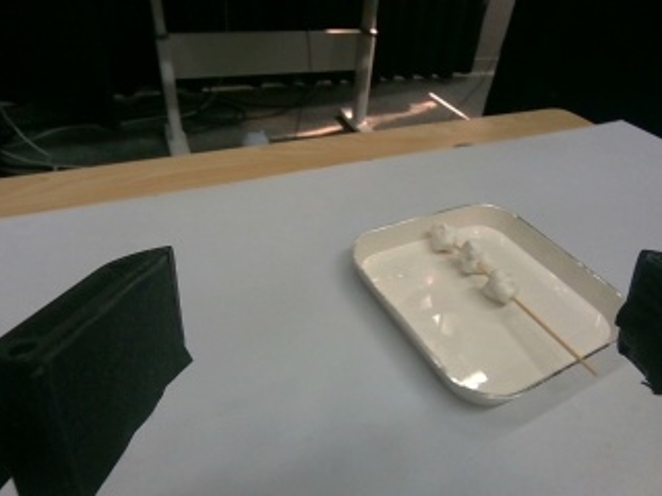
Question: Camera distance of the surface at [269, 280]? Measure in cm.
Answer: 30.8cm

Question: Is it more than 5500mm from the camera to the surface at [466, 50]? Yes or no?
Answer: no

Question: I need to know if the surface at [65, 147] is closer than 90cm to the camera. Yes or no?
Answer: no

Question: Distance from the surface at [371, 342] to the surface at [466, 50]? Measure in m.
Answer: 2.520m

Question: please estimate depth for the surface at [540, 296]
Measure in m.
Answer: 0.308m

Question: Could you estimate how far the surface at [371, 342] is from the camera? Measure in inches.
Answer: 10.7in

